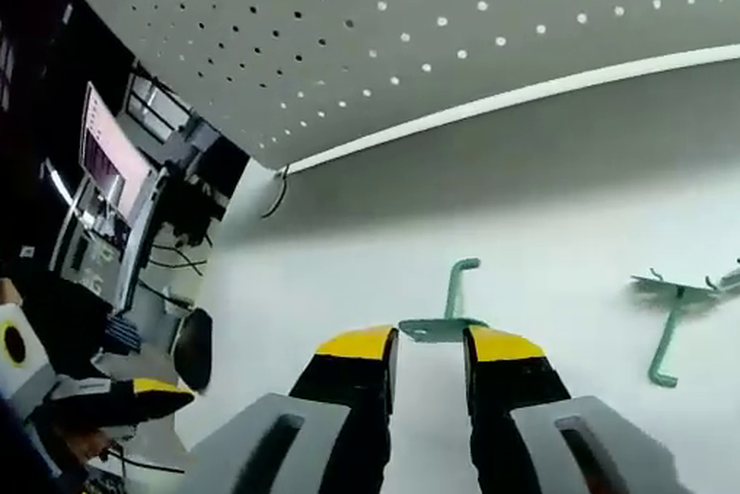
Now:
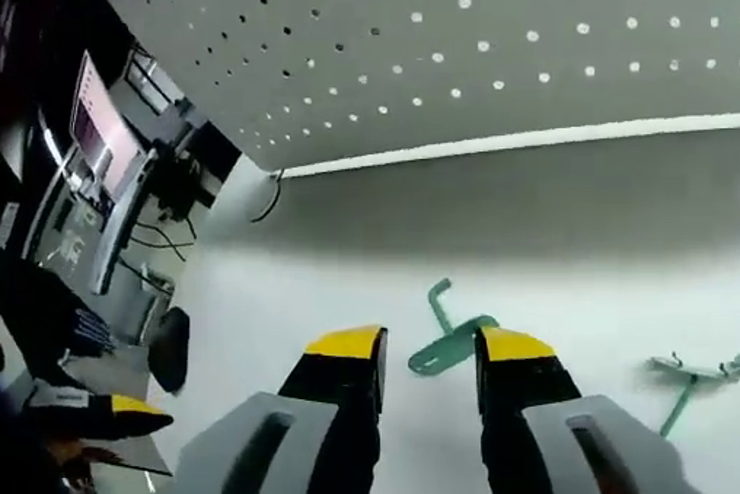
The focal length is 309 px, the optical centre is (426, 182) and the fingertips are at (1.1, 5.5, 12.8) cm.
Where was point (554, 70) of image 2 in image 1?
[547, 22]
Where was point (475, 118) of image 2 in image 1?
[476, 80]
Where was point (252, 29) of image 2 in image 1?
[245, 37]
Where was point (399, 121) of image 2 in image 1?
[386, 100]
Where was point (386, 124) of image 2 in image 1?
[374, 105]
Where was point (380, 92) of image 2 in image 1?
[363, 76]
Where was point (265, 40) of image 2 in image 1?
[257, 44]
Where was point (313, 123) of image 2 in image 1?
[308, 114]
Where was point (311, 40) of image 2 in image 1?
[297, 38]
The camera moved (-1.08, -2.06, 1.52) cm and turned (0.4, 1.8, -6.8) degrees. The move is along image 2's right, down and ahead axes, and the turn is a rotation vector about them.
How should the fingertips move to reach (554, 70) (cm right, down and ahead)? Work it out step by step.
In image 1: (547, 22)
Lens distortion: noticeable, but triangulation still works here
Without the rotation = (547, 22) rotated by (-0.4, -1.8, 6.8) degrees = (553, 41)
Parallax in y = 41 - 70 = -29 px
Pixels from centre = 41 - 182 = -141 px
Depth = (focal length * move down - pixels from centre * move ahead) / parallax = (309 * (-2.06) - (-141) * 1.52) / (-29) = (-636.54 - (-214.32)) / (-29) = -422.22 / (-29) = 14.6 cm
Right of the camera: about 6.8 cm
Down from the camera: about -5.9 cm
Offset = (right, down, depth) - fingertips = (6.8, -5.9, 14.6) - (1.1, 5.5, 12.8) = (5.7, -11.4, 1.8) cm
Would the fingertips close on that exact spot? no
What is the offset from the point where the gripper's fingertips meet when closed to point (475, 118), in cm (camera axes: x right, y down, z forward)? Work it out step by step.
In image 1: (476, 80)
Lens distortion: too large to triangulate
Estimated depth: about 18.6 cm
Right of the camera = (x - centre x) * depth / focal length = (475 - 426) * 18.6 / 309 = 2.9 cm
Down from the camera = (y - centre y) * depth / focal length = (118 - 182) * 18.6 / 309 = -3.9 cm
Offset = (right, down, depth) - fingertips = (2.9, -3.9, 18.6) - (1.1, 5.5, 12.8) = (1.8, -9.4, 5.8) cm
Would the fingertips close on that exact spot? no
